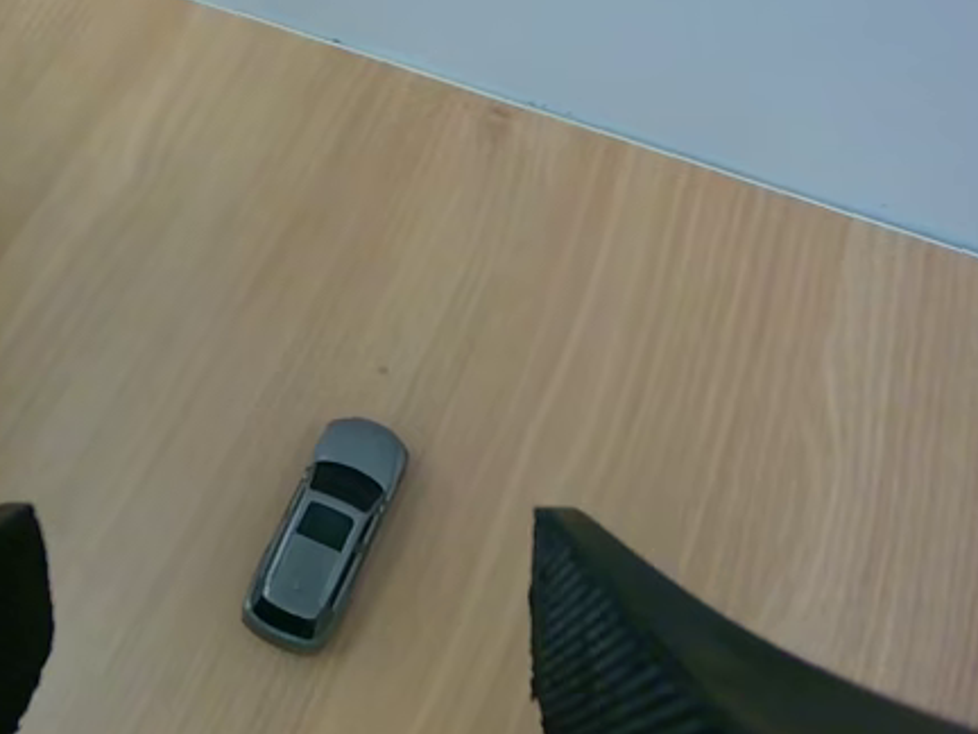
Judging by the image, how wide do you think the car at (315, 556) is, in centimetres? I'd say 2.4 centimetres.
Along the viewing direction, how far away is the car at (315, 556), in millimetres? The car at (315, 556) sits about 235 millimetres away.
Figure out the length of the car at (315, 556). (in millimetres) I make the car at (315, 556) about 66 millimetres.
